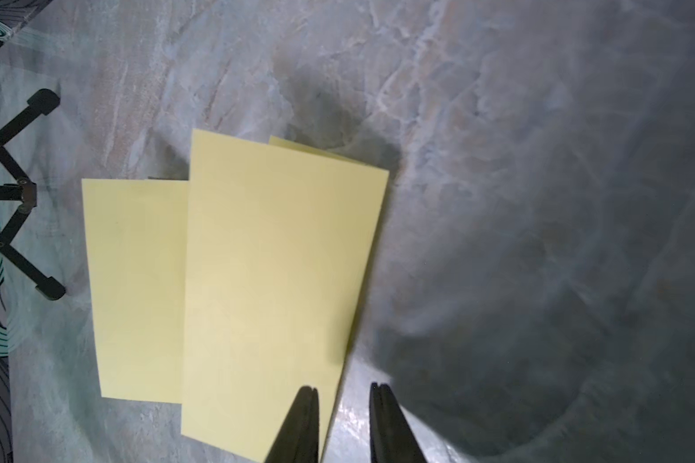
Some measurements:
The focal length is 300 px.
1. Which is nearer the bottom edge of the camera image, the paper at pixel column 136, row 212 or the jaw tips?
The jaw tips are nearer the bottom of the camera image than the paper at pixel column 136, row 212.
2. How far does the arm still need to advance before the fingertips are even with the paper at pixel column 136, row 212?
Estimated 6.9 cm.
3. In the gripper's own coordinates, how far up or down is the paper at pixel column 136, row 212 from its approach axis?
Roughly 3.3 cm up.
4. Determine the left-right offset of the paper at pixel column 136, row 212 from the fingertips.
9.8 cm to the left, more or less.
